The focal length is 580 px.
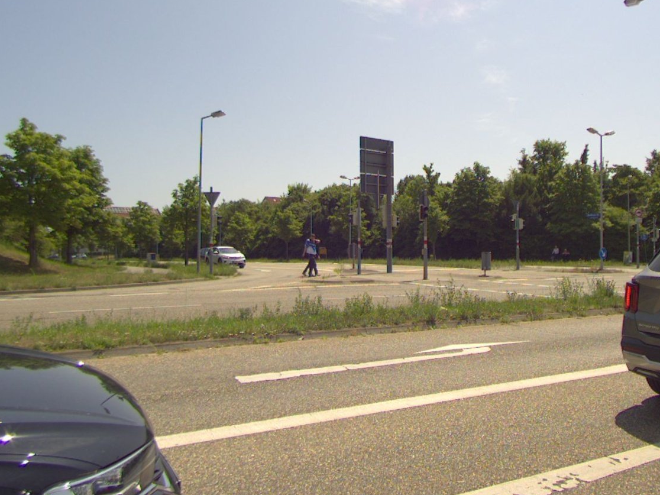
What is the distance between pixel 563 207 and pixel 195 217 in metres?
35.5

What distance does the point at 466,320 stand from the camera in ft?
33.8

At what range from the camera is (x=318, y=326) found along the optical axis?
9205 millimetres

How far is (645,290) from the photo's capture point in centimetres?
499

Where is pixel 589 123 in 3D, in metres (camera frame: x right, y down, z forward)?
(14.10, -6.48, 31.00)

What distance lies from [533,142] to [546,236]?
14059mm

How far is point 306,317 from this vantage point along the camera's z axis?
957 cm

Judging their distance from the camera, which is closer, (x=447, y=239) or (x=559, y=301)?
(x=559, y=301)

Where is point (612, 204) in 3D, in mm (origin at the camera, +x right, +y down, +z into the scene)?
(28255, -4075, 56978)

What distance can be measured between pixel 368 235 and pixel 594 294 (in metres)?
59.4

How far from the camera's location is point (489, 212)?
2335 inches

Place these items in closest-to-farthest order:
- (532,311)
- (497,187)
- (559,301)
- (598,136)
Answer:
(532,311)
(559,301)
(598,136)
(497,187)

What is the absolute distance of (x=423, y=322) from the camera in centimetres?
1000

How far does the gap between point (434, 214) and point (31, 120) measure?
38414mm

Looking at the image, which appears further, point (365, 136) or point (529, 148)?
point (529, 148)

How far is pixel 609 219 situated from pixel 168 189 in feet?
134

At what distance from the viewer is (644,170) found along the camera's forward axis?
66.6 m

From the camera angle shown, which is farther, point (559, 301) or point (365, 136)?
point (365, 136)

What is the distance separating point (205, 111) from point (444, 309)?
63.3 ft

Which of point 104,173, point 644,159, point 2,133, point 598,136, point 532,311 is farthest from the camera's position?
point 644,159

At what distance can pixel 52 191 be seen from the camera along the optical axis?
94.3ft

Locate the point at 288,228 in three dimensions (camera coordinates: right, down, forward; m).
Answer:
(-5.12, -2.32, 74.35)

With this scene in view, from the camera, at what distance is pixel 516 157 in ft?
220
